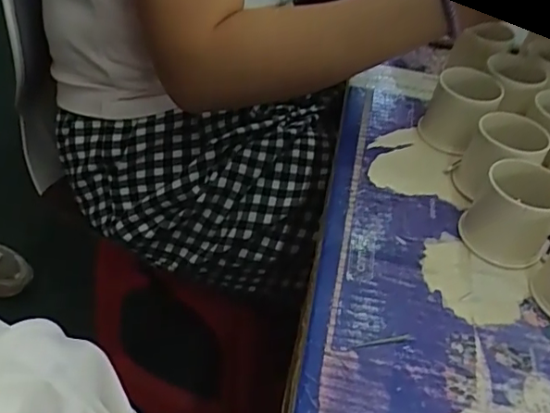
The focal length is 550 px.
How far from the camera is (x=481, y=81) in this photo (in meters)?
0.439

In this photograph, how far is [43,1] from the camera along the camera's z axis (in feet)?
1.936

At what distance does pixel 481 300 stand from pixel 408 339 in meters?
0.060

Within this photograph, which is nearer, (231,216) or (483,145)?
(483,145)

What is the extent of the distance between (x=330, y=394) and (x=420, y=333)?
2.70 inches

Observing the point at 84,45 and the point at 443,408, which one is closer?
the point at 443,408

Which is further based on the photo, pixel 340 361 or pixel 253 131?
pixel 253 131

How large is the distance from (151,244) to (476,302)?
33.2cm

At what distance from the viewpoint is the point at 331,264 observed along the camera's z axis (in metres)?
0.349

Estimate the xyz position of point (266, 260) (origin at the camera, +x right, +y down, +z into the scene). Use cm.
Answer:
(-0.9, 5.6, 57.1)

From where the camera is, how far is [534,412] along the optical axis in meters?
0.290

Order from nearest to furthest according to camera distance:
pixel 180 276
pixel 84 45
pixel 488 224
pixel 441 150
1. pixel 488 224
2. pixel 441 150
3. pixel 84 45
4. pixel 180 276

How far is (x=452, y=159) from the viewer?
437mm

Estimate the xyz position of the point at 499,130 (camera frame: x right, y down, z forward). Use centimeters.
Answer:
(16.7, -5.7, 40.8)

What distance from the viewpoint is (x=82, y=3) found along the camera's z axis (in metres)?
0.496

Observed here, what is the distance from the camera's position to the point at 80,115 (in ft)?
1.858

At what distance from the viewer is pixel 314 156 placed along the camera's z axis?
56.7 cm

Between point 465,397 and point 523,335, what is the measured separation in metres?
0.061

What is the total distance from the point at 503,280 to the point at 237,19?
280mm

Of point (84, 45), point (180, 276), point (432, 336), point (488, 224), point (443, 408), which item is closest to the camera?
point (443, 408)

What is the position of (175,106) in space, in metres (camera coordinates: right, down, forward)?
(-0.099, -0.100, 0.547)

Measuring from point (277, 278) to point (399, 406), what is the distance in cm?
32.5

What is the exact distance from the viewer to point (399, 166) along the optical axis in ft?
1.402
